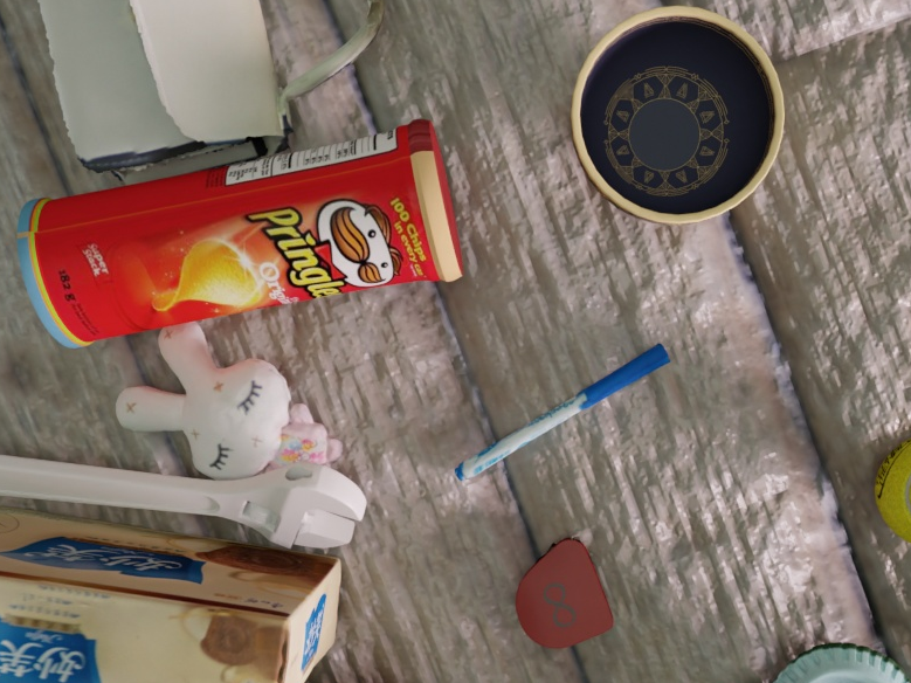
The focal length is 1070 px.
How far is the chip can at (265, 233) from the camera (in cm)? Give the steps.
Opposite edges: (21, 275), (451, 194)
True span across the view ≈ 23.5 cm
Span in the image = √((451 − 21)² + (275 − 194)²) = 438 px
Distance = focal length × true span ÷ span in the image = 1070 × 23.5 ÷ 438 = 57.4 cm
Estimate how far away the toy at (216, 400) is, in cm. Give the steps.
Opposite edges: (158, 343), (342, 454)
True span across the view ≈ 12.1 cm
Span in the image = √((342 − 158)² + (454 − 343)²) = 215 px
Distance = focal length × true span ÷ span in the image = 1070 × 12.1 ÷ 215 = 60.2 cm
